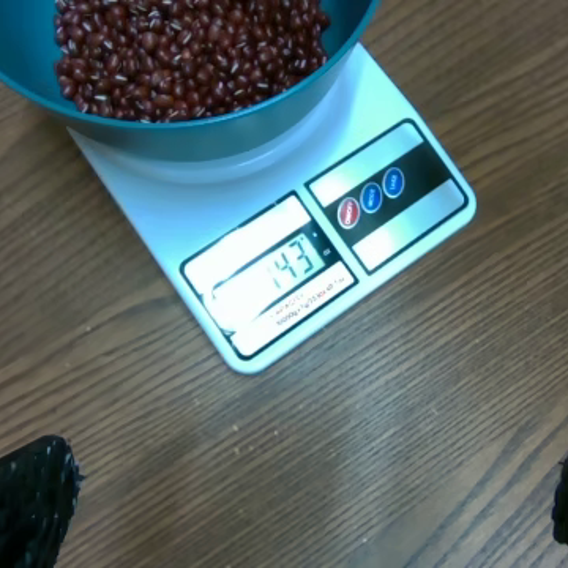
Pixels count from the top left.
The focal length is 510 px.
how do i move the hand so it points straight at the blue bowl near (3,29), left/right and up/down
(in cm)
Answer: left by 13.0, up by 7.5
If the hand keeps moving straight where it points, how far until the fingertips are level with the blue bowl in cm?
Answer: 15.8
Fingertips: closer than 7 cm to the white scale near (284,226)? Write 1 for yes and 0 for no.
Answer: 0
